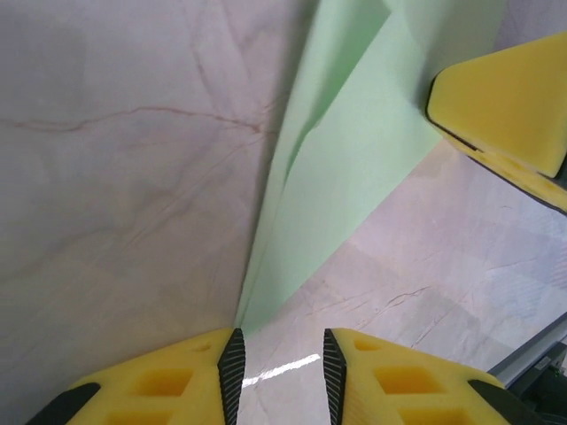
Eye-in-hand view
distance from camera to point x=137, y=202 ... 6.7cm
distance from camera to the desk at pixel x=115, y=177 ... 6.3cm
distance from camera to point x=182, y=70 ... 6.5cm
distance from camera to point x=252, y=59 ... 7.3cm
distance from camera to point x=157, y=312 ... 7.6cm
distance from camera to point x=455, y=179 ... 14.5cm
